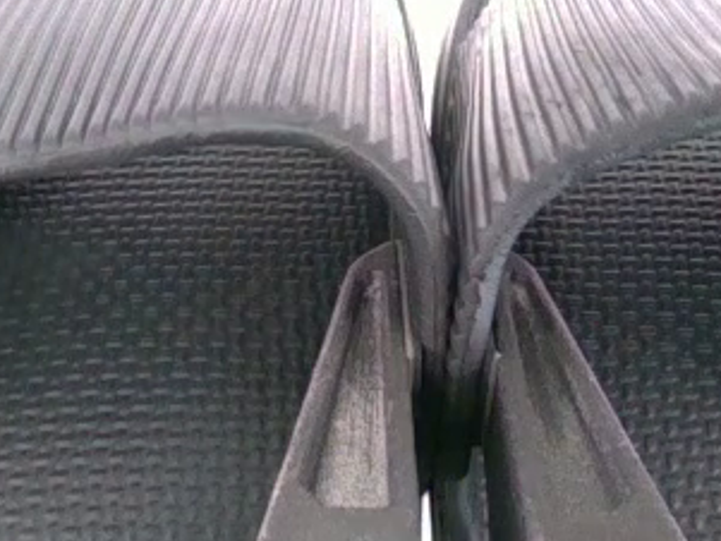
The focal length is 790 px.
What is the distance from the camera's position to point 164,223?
5.16 inches

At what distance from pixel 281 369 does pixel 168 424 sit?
0.019 metres

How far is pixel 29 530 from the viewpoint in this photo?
113 millimetres

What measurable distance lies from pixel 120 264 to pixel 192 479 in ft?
0.124

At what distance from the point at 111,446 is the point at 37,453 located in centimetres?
1.1

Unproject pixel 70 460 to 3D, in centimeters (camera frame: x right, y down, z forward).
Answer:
(-4.4, 2.9, 11.8)

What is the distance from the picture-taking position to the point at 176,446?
118 millimetres

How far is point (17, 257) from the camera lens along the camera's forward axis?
0.131m

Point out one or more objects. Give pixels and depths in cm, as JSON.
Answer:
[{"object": "black slippers", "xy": [101, 240], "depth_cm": 13.1}]

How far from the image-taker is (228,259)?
0.129 meters

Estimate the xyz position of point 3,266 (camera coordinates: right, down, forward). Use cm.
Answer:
(-5.9, 0.0, 13.0)

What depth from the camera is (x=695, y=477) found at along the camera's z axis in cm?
11.4

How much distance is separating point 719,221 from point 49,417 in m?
0.113

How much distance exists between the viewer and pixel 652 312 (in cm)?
12.4

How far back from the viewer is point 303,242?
128 millimetres
